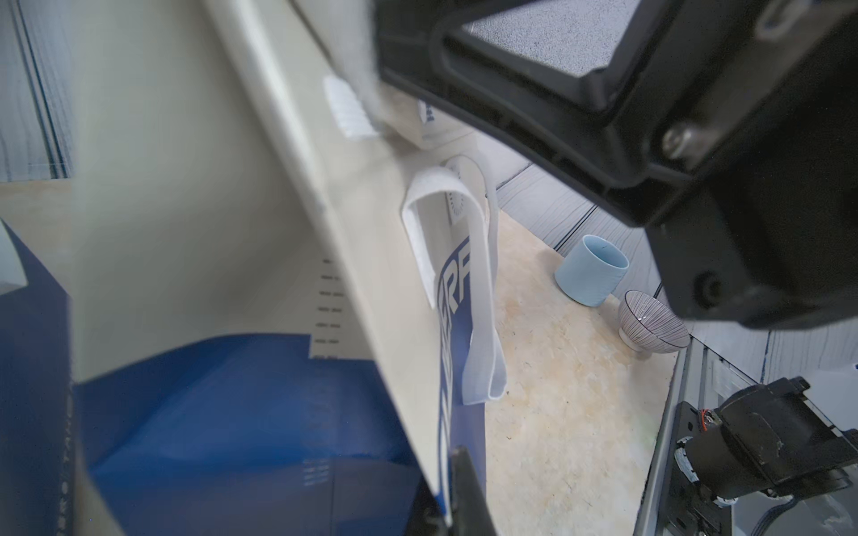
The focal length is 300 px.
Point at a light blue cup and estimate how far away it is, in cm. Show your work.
Location: (594, 266)
Edge pixels: (571, 297), (612, 243)
Size in the image = √((612 − 571)² + (297 − 243)²) = 68 px
Real size ≈ 12.0 cm
Distance from the camera = focal length × real size ÷ size in the image = 300 × 12.0 ÷ 68 = 52.9 cm
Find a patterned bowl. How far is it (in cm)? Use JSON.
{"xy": [654, 330], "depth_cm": 48.0}
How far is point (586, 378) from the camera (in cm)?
42.2
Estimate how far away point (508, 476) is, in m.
0.293
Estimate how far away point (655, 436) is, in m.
0.394
